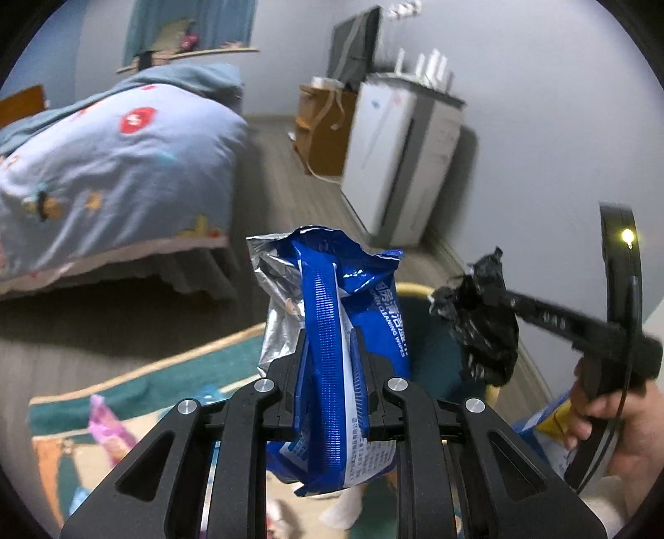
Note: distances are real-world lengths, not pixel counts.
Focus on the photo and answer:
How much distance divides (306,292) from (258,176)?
4.292 feet

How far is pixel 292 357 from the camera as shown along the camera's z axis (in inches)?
3.81

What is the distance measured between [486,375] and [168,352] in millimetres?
629

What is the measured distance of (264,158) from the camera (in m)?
1.474

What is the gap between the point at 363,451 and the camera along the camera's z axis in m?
0.087

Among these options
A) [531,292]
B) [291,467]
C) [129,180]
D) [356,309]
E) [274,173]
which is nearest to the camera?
[291,467]

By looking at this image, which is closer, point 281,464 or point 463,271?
point 281,464

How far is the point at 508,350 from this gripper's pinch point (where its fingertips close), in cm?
17.2

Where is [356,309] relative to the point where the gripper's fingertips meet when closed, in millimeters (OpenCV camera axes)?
(13, -16, 5)

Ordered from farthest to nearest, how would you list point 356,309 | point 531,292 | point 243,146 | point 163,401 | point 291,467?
1. point 531,292
2. point 243,146
3. point 163,401
4. point 356,309
5. point 291,467

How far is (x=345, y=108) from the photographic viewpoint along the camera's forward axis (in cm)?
107.7

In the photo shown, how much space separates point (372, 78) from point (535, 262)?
0.819 meters

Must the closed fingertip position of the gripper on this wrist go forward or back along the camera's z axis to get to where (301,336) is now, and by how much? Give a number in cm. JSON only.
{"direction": "back", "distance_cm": 2.1}

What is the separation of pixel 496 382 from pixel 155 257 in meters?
0.576

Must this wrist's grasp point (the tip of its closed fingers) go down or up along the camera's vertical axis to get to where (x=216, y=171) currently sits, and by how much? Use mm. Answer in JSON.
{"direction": "up", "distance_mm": 194}

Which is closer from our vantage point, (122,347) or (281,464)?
(281,464)

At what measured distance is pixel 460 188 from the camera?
0.795 m

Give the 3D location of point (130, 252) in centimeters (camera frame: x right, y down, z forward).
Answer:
(-36.0, -3.9, 35.1)

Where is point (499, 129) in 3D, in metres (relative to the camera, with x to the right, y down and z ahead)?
(0.518, -0.449, 0.568)

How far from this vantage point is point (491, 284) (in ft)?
0.694

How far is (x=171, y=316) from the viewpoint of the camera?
577 mm

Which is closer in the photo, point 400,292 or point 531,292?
point 400,292

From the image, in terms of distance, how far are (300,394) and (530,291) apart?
0.755m

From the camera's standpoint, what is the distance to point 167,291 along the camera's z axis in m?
0.629

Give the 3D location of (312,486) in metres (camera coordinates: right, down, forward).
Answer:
(-0.009, 0.094, 0.084)

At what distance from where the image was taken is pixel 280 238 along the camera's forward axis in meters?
0.138
